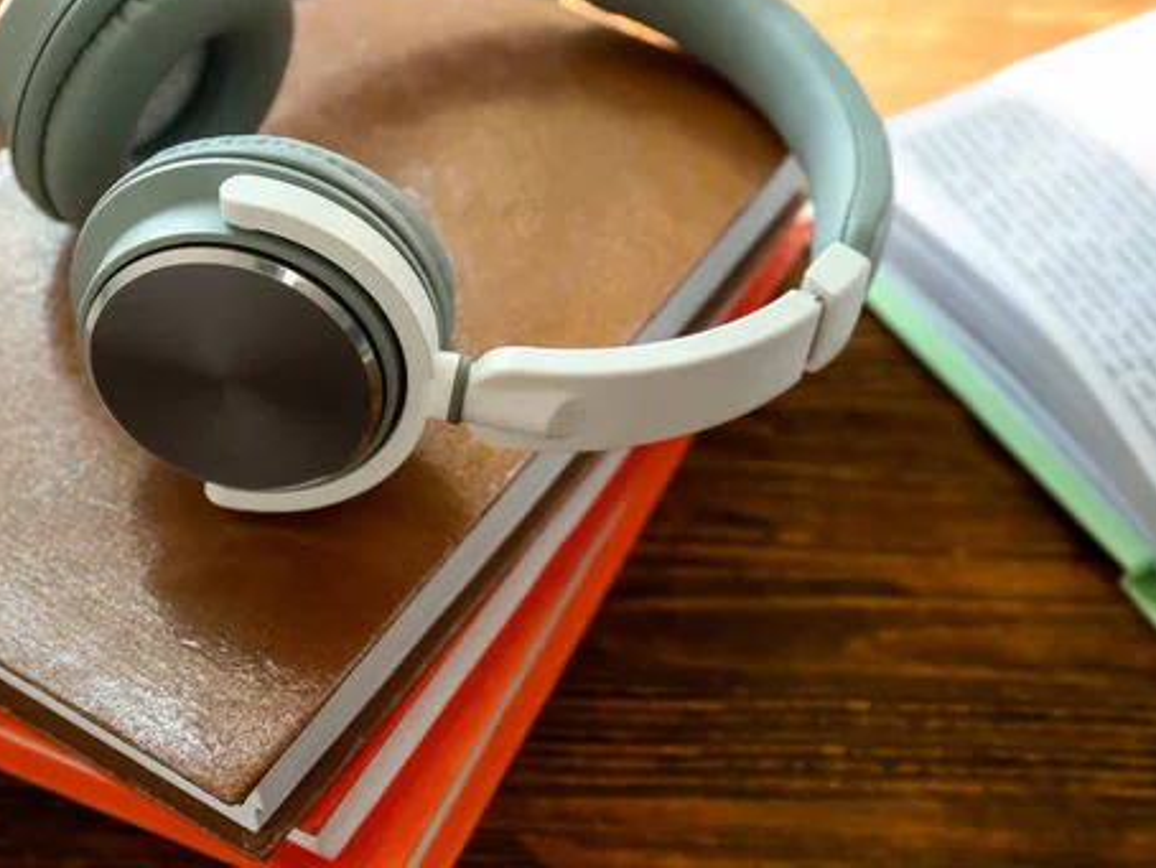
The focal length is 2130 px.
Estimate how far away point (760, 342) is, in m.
0.40
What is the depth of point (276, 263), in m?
0.37
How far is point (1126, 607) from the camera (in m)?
0.47
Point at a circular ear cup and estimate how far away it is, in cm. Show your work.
Position in the image: (345, 194)
Edges: (184, 143), (451, 268)
Size in the image = √((451 − 184)² + (268 − 143)²) = 295 px
Actual size ≈ 5.3 cm
Depth = focal length × actual size / size in the image = 2130 × 5.3 / 295 = 38.3 cm
